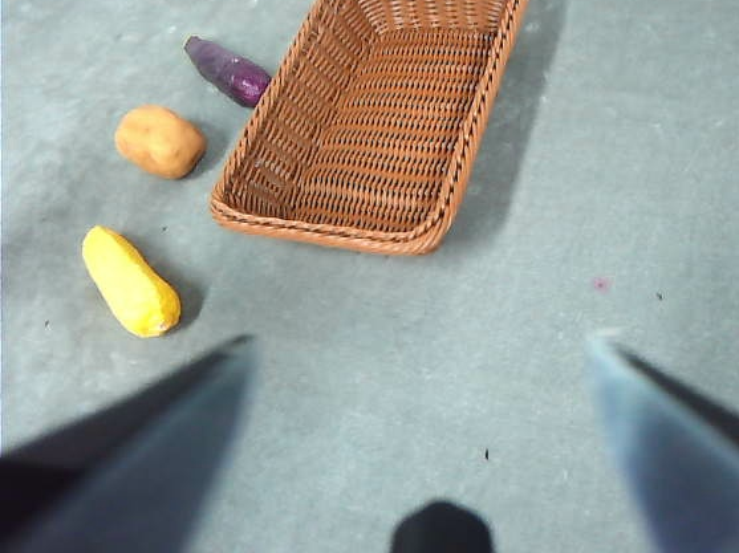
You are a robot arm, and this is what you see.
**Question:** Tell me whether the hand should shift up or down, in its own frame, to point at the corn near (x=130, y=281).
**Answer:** The gripper should go down.

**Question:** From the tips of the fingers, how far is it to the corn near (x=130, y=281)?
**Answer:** It's 0.391 m.

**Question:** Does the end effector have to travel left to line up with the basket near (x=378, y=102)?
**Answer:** yes

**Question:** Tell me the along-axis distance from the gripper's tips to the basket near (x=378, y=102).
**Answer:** 0.414 m.

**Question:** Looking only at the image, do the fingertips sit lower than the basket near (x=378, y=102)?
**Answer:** Yes.

